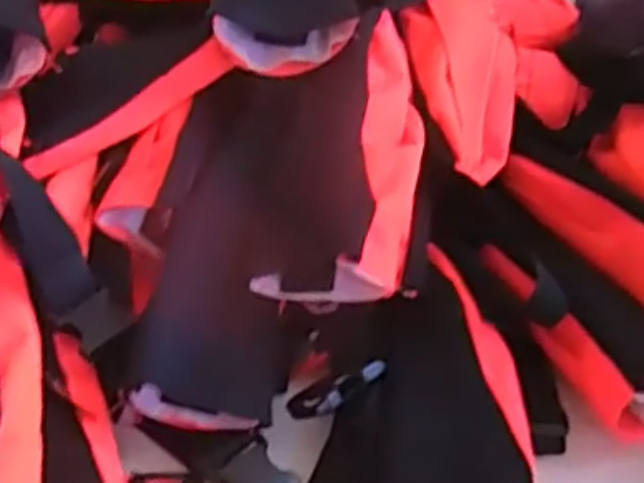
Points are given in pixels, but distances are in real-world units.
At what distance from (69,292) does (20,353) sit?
2.10 inches

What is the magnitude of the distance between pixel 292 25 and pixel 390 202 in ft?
0.496

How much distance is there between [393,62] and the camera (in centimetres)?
66.6

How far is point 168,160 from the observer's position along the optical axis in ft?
2.097

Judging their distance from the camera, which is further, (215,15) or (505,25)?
(505,25)

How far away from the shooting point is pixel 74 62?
0.728 meters

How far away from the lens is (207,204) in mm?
637

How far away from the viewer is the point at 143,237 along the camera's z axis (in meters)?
0.641

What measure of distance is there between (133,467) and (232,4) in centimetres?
31.6

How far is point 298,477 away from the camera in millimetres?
593

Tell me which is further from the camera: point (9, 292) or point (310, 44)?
point (310, 44)

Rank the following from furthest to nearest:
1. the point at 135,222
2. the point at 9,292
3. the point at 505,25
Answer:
the point at 505,25
the point at 135,222
the point at 9,292

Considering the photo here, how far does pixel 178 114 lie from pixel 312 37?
0.363 feet

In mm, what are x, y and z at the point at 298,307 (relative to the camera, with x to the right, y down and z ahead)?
(-16, 45, 641)

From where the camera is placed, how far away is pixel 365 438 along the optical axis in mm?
589

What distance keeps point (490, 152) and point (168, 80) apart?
24.1 cm

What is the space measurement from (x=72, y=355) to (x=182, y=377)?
2.77 inches

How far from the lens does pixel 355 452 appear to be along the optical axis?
1.926 ft

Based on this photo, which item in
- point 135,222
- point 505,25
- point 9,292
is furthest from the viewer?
point 505,25

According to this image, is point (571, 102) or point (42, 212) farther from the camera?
point (571, 102)

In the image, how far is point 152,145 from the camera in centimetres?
65.5

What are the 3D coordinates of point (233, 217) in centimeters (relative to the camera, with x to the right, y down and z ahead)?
(-6.1, -1.7, 64.1)

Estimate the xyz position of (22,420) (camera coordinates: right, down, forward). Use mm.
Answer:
(-168, 100, 518)
